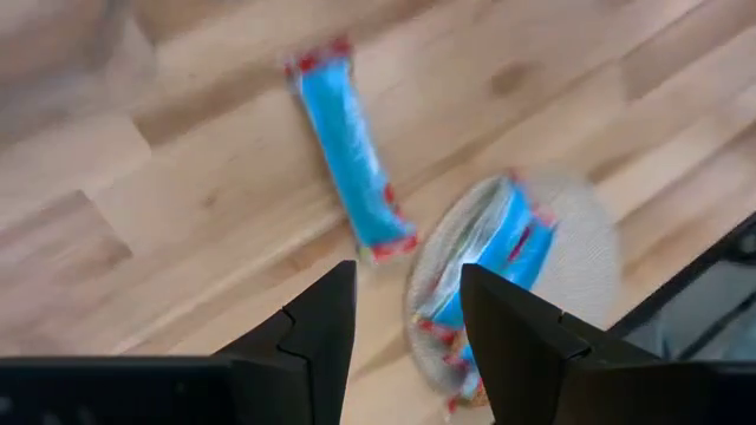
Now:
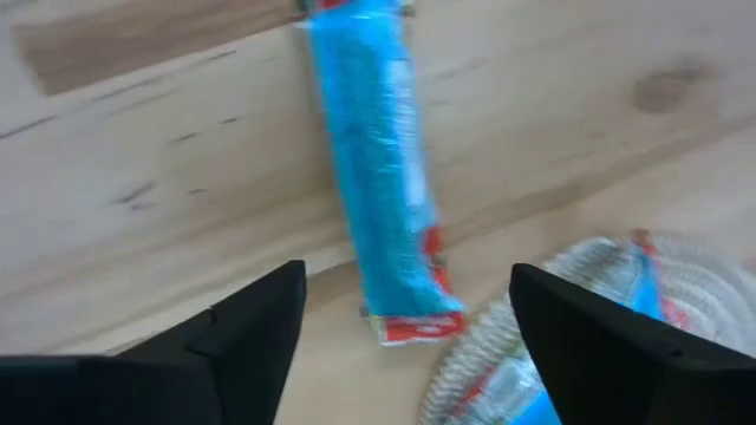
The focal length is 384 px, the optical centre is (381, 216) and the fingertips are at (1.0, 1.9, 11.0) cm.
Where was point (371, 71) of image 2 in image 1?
[337, 104]
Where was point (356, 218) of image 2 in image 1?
[343, 188]
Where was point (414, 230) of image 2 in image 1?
[377, 189]
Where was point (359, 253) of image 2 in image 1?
[348, 209]
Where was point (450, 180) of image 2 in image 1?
[393, 157]
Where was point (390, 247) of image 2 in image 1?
[366, 201]
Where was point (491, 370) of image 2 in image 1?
[441, 272]
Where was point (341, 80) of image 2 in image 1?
[320, 111]
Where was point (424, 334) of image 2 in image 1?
[397, 252]
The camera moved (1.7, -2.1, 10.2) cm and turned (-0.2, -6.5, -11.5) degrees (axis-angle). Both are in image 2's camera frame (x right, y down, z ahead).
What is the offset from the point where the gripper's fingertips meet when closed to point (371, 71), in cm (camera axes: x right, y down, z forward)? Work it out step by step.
Same point in image 1: (337, 104)
Lens distortion: small
Corrected for the turn = (337, 104) rotated by (0.2, 6.5, 11.5) degrees = (404, 101)
Shift in x = 404 − 371 = 33 px
Pixels from centre = 404 − 381 = 23 px
Depth = (focal length × move right − pixels from centre × move ahead) ÷ shift = (384 × 1.7 − 23 × 10.2) ÷ 33 = (652.8 − 234.6) ÷ 33 = 418.2 ÷ 33 = 12.7 cm
Right of the camera = (x − centre x) × depth ÷ focal length = (371 − 381) × 12.7 ÷ 384 = -0.3 cm
Down from the camera = (y − centre y) × depth ÷ focal length = (71 − 216) × 12.7 ÷ 384 = -4.8 cm
From the fingertips = (right, down, depth) − fingertips = (-0.3, -4.8, 12.7) − (1.0, 1.9, 11.0) = (-1.3, -6.7, 1.7) cm
Between the fingers? no
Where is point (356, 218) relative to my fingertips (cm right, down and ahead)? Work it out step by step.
Same point in image 1: (343, 188)
Lens distortion: small
Corrected for the turn = (343, 188) rotated by (0.2, 6.5, 11.5) degrees = (393, 184)
Shift in x = 393 − 356 = 37 px
Pixels from centre = 393 − 381 = 12 px
Depth = (focal length × move right − pixels from centre × move ahead) ÷ shift = (384 × 1.7 − 12 × 10.2) ÷ 37 = (652.8 − 122.4) ÷ 37 = 530.4 ÷ 37 = 14.3 cm
Right of the camera = (x − centre x) × depth ÷ focal length = (356 − 381) × 14.3 ÷ 384 = -0.9 cm
Down from the camera = (y − centre y) × depth ÷ focal length = (218 − 216) × 14.3 ÷ 384 = 0.1 cm
From the fingertips = (right, down, depth) − fingertips = (-0.9, 0.1, 14.3) − (1.0, 1.9, 11.0) = (-1.9, -1.8, 3.3) cm
Between the fingers? no
